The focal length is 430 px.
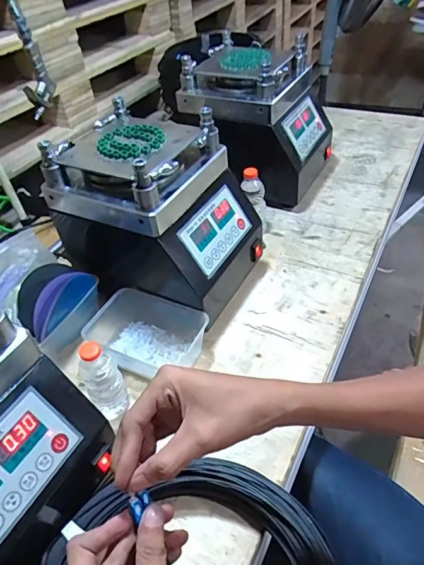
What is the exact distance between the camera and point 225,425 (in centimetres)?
32.4

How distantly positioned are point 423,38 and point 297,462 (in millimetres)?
2553

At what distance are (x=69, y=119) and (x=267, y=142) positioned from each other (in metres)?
0.593

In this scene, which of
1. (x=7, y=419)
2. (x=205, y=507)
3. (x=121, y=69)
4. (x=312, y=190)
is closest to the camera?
(x=7, y=419)

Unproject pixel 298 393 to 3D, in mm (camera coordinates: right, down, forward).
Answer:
(71, 91, 348)

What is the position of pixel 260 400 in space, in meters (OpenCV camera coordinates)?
(0.038, 0.093, 0.335)

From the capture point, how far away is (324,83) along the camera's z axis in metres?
2.252

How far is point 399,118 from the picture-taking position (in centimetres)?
123.3

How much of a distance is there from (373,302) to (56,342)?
146.9cm

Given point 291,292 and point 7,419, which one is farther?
point 291,292

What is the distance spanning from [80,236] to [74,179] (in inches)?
4.02

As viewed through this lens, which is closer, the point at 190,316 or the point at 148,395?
the point at 148,395

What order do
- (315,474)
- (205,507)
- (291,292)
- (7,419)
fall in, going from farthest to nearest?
(291,292) > (315,474) > (205,507) > (7,419)

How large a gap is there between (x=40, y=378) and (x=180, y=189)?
0.323 meters

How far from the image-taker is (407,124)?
1.203m

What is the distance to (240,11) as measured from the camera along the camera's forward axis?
172.4 cm

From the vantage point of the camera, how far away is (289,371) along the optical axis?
0.662 meters

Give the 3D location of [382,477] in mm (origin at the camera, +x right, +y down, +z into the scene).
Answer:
(239, 273, 602)

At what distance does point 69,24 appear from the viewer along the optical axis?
1069mm

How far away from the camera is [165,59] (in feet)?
4.498

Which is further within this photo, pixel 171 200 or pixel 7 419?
pixel 171 200

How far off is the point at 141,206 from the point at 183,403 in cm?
33.2

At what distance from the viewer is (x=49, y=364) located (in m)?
0.464
